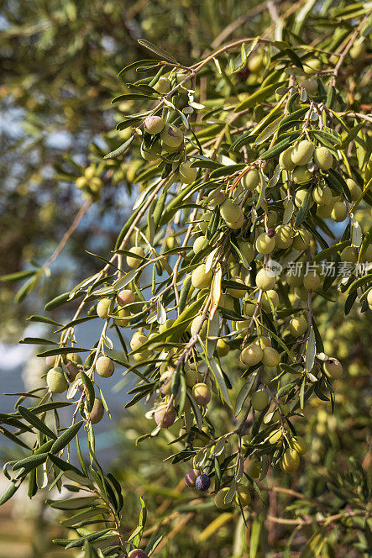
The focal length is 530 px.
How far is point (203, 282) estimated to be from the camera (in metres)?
0.33

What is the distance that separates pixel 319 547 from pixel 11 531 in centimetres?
331

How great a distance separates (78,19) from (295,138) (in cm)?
84

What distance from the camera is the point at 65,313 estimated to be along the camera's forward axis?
6.77ft

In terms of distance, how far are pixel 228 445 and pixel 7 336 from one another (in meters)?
1.61

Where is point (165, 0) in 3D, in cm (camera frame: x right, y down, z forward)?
(-5, -64, 120)

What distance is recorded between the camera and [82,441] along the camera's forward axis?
4584 mm

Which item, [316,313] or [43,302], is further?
[43,302]

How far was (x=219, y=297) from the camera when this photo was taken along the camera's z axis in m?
0.31

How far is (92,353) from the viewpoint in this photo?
0.37 meters

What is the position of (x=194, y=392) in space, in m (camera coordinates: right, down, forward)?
(0.00, 0.07, 0.31)

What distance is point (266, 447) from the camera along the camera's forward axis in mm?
353

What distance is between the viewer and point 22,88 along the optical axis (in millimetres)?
1200

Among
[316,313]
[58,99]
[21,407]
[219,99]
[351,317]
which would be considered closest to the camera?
[21,407]

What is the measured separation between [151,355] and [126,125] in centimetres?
16

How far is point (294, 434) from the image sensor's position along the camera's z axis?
0.37m

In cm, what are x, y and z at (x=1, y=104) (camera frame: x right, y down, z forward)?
(-49, -46, 138)

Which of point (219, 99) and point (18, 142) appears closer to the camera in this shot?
point (219, 99)

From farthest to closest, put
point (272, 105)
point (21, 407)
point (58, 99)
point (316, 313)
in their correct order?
1. point (58, 99)
2. point (316, 313)
3. point (272, 105)
4. point (21, 407)

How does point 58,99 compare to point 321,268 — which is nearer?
point 321,268

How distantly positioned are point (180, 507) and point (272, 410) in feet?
1.22

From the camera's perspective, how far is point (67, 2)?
98 centimetres

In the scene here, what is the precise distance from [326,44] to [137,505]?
861mm
